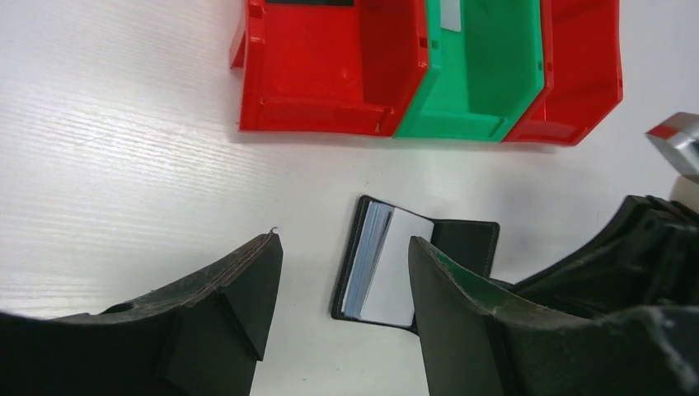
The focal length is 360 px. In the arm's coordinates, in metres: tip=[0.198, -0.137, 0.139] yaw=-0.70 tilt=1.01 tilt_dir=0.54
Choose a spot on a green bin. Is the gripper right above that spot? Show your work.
Green bin: at (481, 86)
Going straight down, the gripper lands at: (270, 230)
Offset right in the image ≈ 0.197 m
Offset up in the image ≈ 0.136 m
Image right, in the arm's axes = (cos(yaw), sin(yaw)) = (cos(-0.70), sin(-0.70)) = (0.765, -0.644)
Image up, in the arm's axes = (-sin(yaw), cos(yaw)) = (0.644, 0.765)
Move = offset right × image right + offset up × image up = 0.197 × (0.765, -0.644) + 0.136 × (0.644, 0.765) = (0.238, -0.023) m
Target = tip + move = (0.198, -0.137) + (0.238, -0.023) = (0.436, -0.160) m
Distance to move = √(0.238² + (-0.023)²) = 0.239 m
Lined up (within 0.02 m)? 0.239 ≥ 0.02, so no
